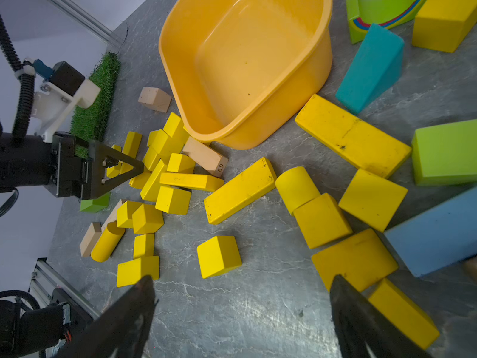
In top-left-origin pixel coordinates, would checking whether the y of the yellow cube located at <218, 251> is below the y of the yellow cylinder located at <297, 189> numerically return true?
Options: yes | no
no
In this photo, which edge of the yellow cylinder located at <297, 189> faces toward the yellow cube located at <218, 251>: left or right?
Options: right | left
left
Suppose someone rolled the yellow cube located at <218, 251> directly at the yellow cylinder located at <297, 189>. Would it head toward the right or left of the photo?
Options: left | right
right
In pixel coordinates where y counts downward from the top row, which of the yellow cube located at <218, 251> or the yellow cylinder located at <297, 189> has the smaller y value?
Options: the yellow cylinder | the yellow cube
the yellow cylinder
